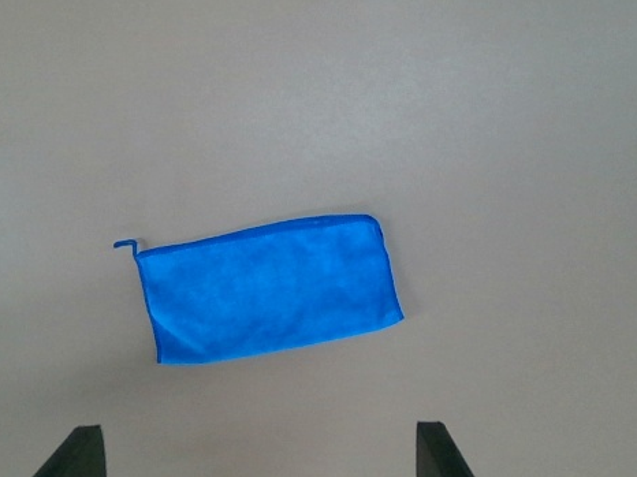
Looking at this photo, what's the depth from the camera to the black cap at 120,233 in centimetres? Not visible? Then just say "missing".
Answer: missing
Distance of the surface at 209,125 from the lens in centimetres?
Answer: around 60.6cm
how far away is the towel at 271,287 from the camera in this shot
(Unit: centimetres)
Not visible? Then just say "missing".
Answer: around 62.7cm
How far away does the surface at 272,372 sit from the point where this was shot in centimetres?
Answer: around 64.2cm
